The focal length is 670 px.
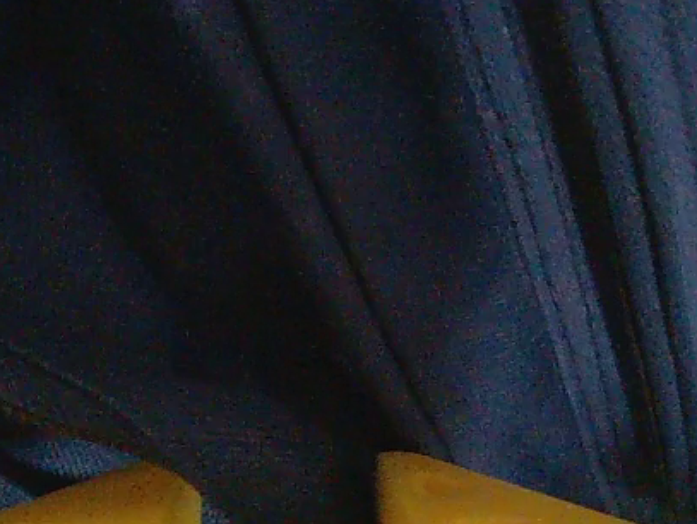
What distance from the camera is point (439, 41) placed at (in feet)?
0.259

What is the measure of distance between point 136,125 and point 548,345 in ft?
0.222

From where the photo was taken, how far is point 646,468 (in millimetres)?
119

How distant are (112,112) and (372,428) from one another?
56 mm

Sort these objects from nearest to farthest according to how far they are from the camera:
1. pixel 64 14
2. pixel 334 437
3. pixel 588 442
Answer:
pixel 64 14 → pixel 334 437 → pixel 588 442

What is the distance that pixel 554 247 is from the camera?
0.313ft

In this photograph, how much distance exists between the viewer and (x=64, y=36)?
7.1 centimetres

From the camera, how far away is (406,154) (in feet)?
0.280

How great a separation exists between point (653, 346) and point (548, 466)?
0.095 ft

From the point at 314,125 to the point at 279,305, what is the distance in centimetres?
2.5

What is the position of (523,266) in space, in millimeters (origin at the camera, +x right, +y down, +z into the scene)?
(24, 0, 97)

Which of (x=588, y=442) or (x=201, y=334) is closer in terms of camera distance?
(x=201, y=334)

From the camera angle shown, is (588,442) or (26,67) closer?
(26,67)

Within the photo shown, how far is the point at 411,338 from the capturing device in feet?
0.309

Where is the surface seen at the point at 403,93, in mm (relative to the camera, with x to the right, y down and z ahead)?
(7, -21, 82)

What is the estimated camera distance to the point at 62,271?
7.8 centimetres

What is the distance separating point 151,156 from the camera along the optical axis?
0.256ft

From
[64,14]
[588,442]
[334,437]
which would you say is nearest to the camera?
[64,14]

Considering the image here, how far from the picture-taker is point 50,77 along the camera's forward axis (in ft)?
0.241

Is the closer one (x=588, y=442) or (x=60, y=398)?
(x=60, y=398)

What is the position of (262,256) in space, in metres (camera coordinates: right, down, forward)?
(-0.011, -0.001, 0.083)
